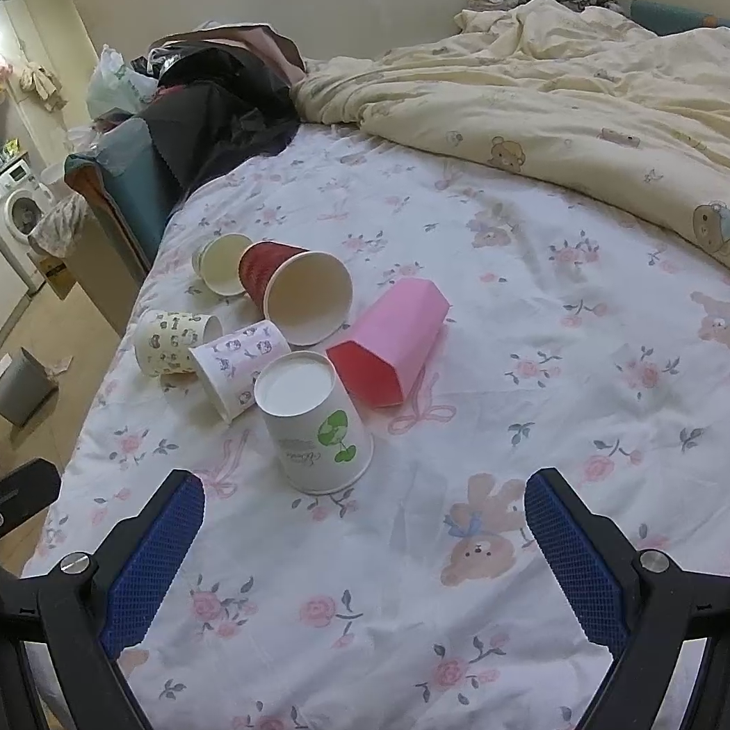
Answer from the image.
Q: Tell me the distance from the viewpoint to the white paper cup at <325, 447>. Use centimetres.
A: 26.2
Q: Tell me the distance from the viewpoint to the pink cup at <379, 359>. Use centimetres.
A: 29.2
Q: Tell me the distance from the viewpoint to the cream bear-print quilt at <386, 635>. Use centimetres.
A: 20.0
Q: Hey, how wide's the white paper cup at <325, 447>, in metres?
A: 0.055
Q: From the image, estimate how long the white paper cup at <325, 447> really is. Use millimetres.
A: 100
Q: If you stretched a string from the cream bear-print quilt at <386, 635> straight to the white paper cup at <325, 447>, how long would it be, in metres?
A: 0.121
